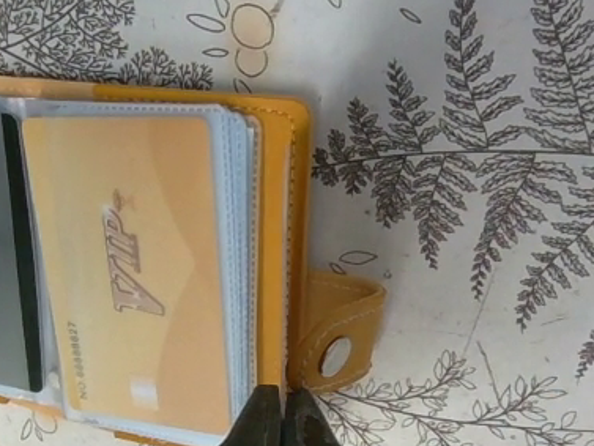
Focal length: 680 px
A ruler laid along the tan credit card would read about nine centimetres.
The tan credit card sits seventeen centimetres from the camera.
